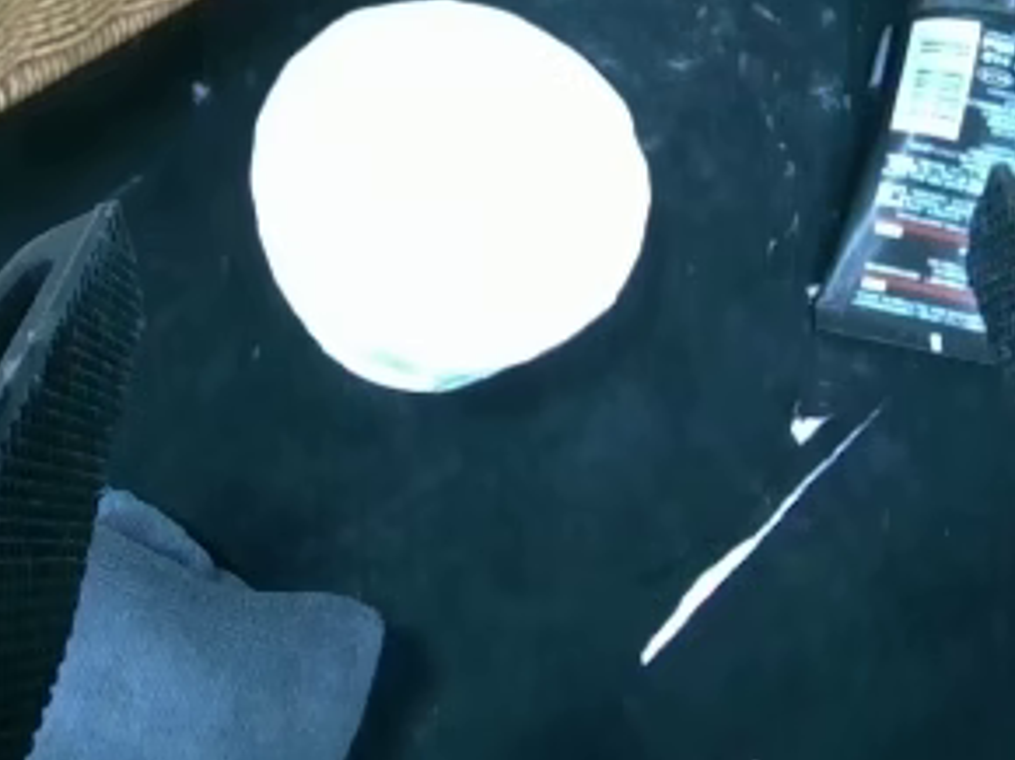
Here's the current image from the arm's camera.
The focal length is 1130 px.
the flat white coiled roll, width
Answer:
4.1in
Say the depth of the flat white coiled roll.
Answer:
11.5in
